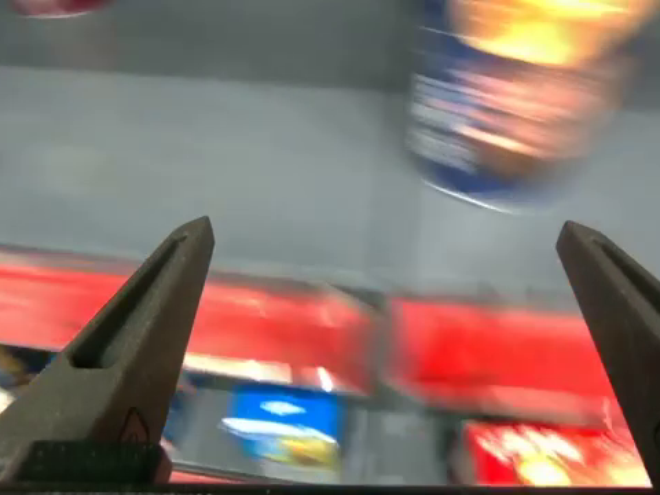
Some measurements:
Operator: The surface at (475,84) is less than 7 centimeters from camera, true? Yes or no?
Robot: no
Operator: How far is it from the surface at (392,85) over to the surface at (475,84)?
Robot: about 10.9 centimeters
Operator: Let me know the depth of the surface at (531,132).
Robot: about 17.6 centimeters
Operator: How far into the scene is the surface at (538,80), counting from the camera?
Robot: about 15.8 centimeters
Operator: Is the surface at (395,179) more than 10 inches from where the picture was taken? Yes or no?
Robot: no
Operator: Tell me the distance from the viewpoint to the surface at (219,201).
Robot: about 21.2 centimeters
